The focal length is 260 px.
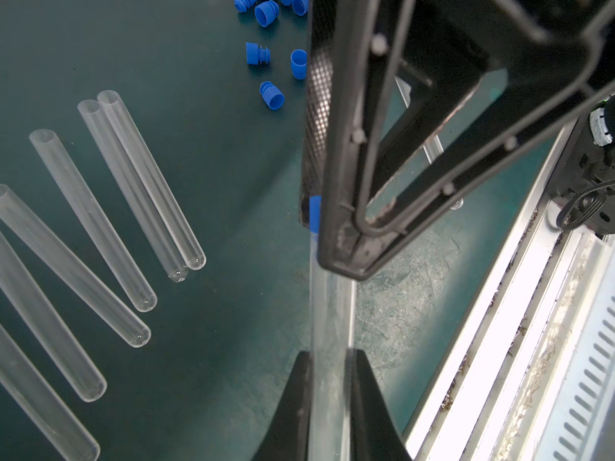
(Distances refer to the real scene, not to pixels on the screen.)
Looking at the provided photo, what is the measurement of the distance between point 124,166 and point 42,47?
0.122 metres

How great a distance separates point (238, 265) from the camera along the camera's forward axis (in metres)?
0.207

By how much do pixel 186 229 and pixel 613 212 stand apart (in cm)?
36.9

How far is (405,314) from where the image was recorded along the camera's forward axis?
20.5 centimetres

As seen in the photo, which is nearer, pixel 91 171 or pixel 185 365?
pixel 185 365

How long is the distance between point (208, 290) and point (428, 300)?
17.2cm

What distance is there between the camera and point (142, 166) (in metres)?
0.216

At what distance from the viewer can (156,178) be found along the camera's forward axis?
0.215 meters

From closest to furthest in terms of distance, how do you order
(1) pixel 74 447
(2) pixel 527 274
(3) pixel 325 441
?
1. (3) pixel 325 441
2. (1) pixel 74 447
3. (2) pixel 527 274

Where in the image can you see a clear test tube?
(330, 311)

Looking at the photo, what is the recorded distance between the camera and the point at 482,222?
0.220m

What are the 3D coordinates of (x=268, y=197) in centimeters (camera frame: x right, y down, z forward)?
(-3.0, -2.5, 21.6)

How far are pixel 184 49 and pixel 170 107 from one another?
0.054 m

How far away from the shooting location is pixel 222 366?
0.640 feet

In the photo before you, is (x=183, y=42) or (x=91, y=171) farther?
(x=183, y=42)

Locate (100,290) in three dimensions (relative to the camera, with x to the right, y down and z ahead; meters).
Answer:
(-0.144, 0.039, 0.200)

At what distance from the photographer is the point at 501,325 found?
0.206 m

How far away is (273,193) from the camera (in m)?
0.217
